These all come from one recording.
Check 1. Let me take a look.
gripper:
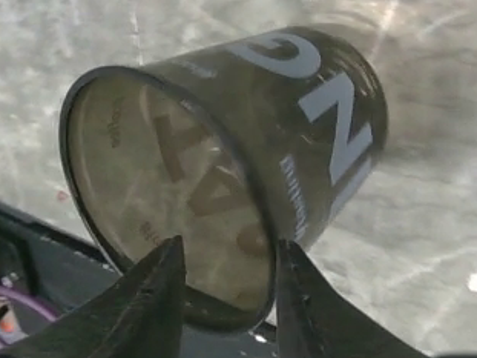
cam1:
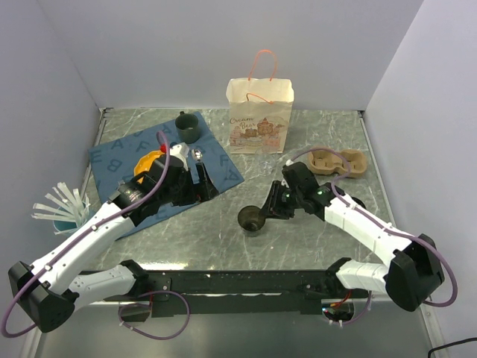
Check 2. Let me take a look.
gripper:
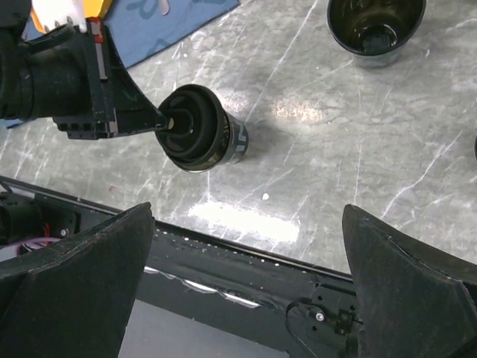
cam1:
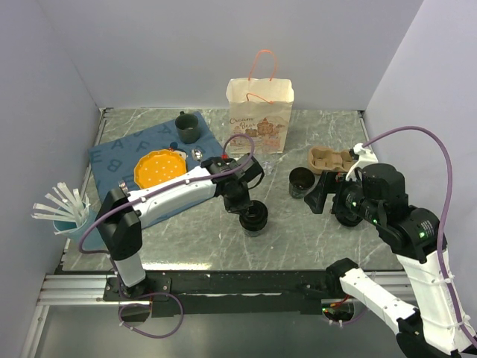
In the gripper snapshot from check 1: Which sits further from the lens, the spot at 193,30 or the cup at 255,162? The spot at 193,30.
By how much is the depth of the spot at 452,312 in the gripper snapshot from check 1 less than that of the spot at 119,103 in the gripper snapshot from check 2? 69mm.
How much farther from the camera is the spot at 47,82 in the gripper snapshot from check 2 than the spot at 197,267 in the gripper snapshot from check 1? 62mm.
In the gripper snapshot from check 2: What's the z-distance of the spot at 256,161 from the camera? About 462mm.
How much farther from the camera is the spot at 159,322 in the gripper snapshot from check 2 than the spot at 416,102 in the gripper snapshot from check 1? 307mm.
